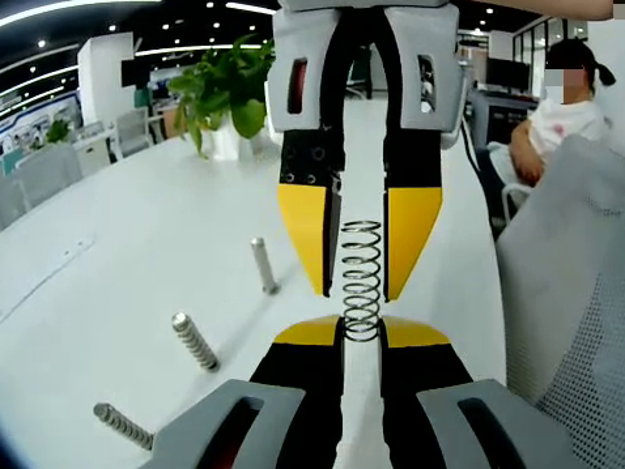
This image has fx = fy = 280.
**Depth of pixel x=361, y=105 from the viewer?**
Somewhere near 1.362 meters.

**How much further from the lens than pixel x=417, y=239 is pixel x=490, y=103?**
It's 1.879 meters deeper.

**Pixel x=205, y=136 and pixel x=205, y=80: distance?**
They're about 0.163 meters apart.

